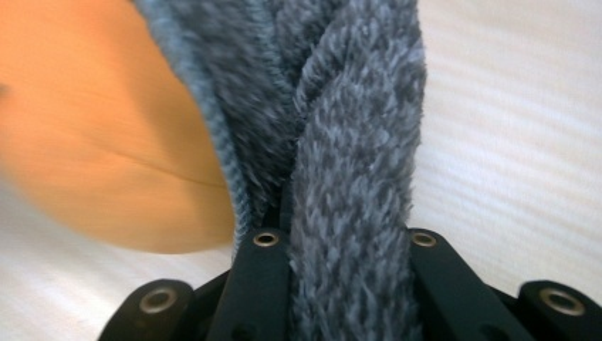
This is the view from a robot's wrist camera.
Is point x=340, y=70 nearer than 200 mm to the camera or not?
yes
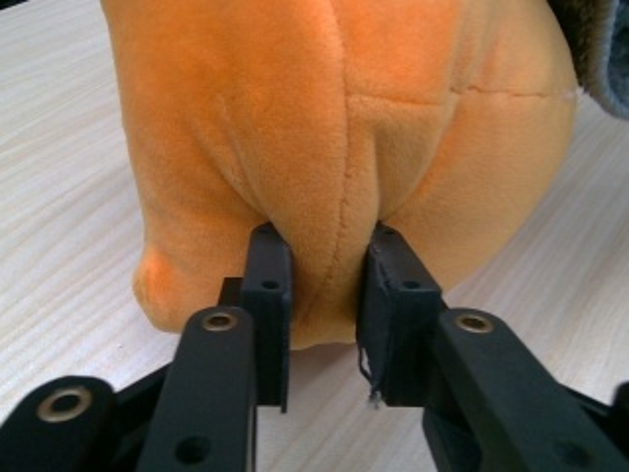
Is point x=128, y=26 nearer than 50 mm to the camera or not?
no
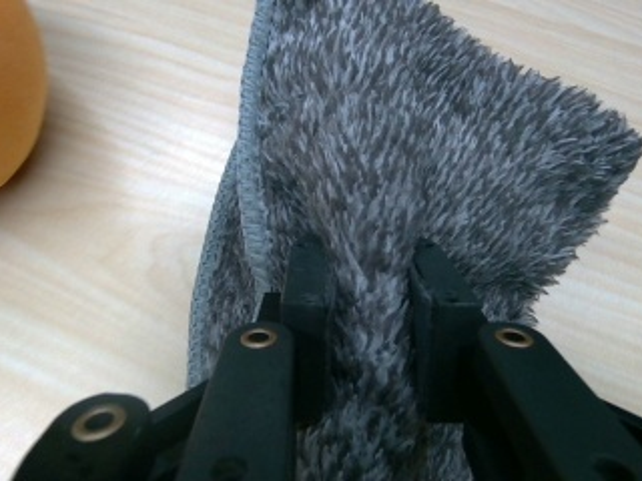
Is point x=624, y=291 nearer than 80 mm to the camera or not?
no
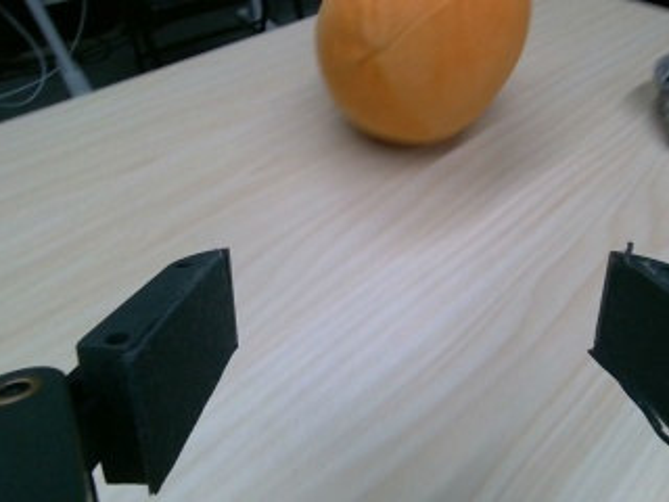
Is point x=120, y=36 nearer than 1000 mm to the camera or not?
no
